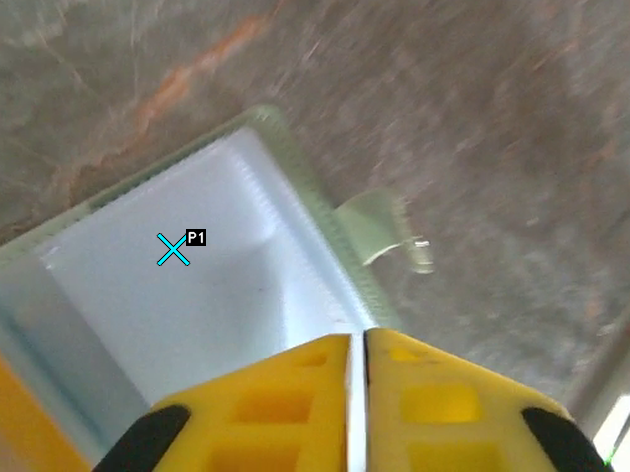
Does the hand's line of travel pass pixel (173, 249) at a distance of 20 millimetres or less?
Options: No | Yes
No
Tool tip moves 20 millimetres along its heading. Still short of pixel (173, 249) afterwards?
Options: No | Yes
Yes
